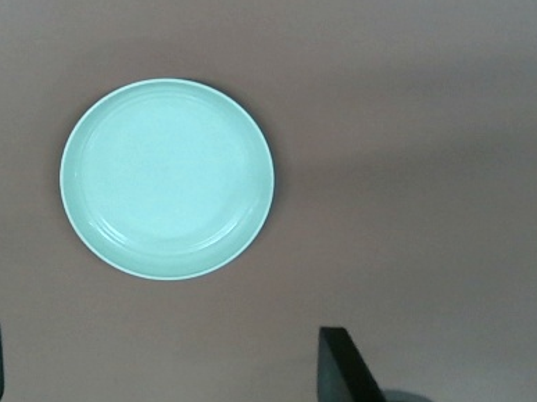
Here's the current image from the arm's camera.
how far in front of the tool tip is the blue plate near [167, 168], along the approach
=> 35.7 centimetres.
